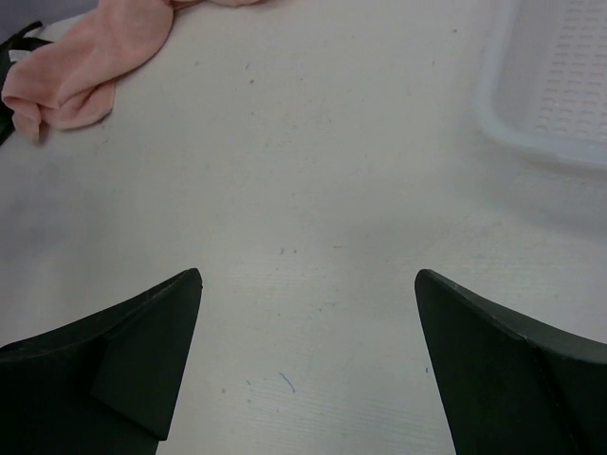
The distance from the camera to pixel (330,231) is 15 inches.
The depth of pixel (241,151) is 18 inches.
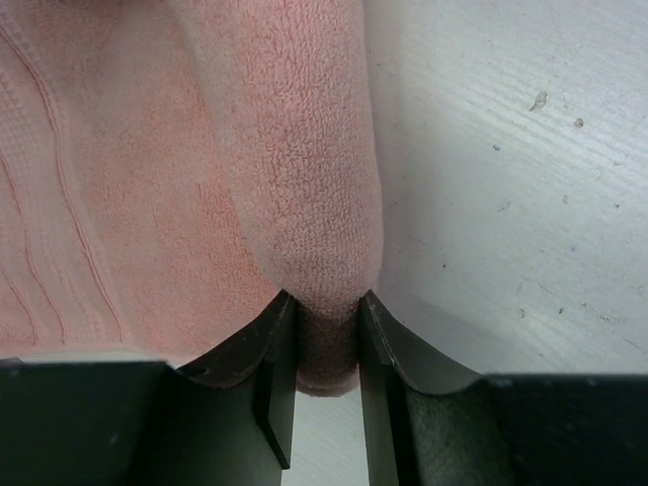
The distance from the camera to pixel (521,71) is 5 inches.
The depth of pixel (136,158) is 7 inches.
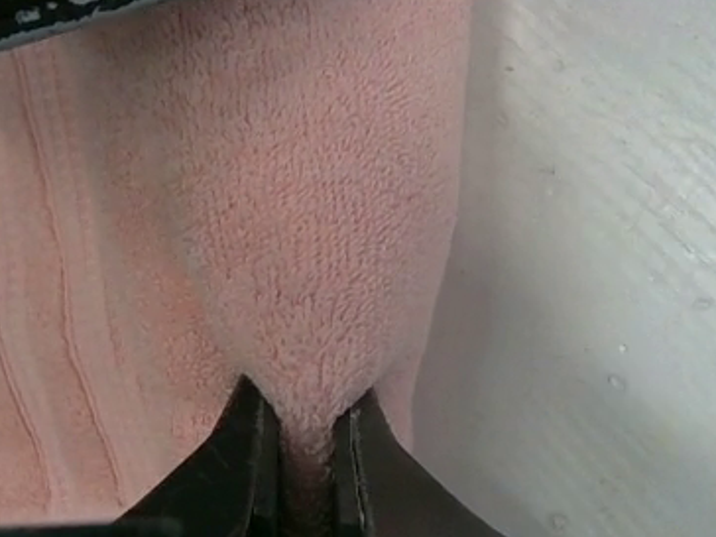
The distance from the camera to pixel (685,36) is 7 inches.
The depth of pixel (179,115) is 5 inches.
